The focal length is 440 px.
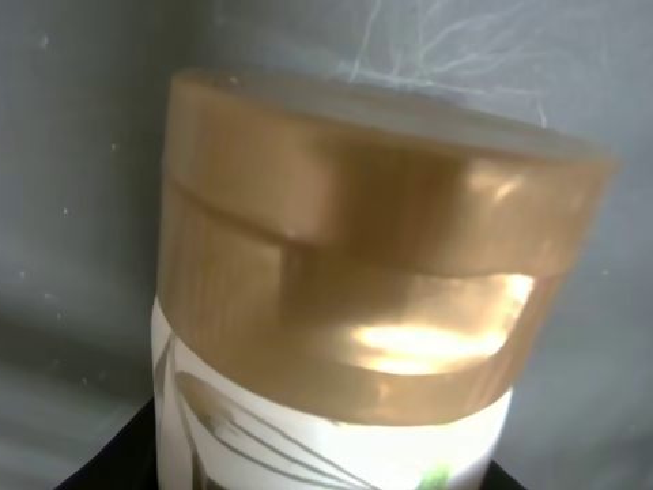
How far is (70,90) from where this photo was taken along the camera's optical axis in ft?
0.319

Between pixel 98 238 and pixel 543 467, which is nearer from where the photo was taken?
pixel 98 238

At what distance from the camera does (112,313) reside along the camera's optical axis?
12.0 cm

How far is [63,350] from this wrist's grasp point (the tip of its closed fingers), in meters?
0.074

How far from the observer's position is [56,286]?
116mm

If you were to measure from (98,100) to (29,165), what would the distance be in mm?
26

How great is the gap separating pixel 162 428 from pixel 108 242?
63 millimetres

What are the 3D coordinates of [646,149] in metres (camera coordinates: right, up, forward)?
(0.075, 0.023, 0.111)

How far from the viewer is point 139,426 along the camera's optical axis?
0.068 metres

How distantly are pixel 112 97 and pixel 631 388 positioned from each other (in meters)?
0.167

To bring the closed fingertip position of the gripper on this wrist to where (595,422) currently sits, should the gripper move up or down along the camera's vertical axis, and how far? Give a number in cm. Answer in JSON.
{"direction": "down", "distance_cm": 2.1}

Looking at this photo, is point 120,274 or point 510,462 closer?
point 120,274

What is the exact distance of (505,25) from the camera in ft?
0.320

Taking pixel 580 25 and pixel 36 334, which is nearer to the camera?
pixel 580 25

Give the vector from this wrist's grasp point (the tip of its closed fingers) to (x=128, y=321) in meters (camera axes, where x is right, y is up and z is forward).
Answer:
(-0.047, 0.012, 0.027)

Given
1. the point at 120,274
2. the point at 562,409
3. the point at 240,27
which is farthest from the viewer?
the point at 562,409

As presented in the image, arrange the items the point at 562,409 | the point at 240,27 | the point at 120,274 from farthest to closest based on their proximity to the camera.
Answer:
the point at 562,409, the point at 120,274, the point at 240,27

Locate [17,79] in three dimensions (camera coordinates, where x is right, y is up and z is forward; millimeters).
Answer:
(-72, 38, 96)

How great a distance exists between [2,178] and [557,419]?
0.173 m

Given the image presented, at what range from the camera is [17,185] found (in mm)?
105

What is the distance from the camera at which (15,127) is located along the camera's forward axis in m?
0.099

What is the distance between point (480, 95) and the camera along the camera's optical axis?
103 millimetres

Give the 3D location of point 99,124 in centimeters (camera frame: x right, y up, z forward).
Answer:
(-5.4, 2.9, 10.1)

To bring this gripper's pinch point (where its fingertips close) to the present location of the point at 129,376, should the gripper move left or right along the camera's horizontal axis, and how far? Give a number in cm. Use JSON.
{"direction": "left", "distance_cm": 5.0}

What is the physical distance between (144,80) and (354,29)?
0.048 metres

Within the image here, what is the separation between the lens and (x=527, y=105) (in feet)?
0.343

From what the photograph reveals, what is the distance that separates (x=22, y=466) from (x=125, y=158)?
11.4 centimetres
